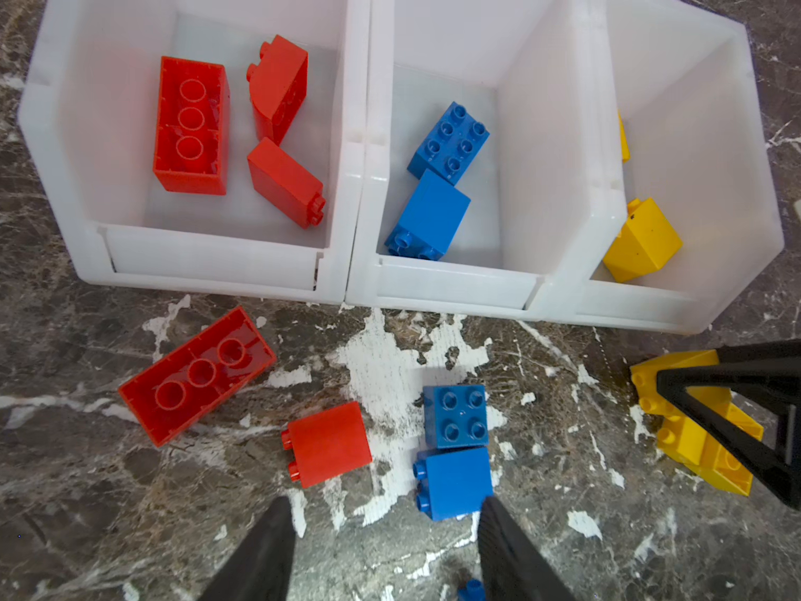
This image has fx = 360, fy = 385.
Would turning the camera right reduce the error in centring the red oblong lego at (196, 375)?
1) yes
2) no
2
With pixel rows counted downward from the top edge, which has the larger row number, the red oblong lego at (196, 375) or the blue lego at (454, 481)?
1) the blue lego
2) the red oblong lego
1
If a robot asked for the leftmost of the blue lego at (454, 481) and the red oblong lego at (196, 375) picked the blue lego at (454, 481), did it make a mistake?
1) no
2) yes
2
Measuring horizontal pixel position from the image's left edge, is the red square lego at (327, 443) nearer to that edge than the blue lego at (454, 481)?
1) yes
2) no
1
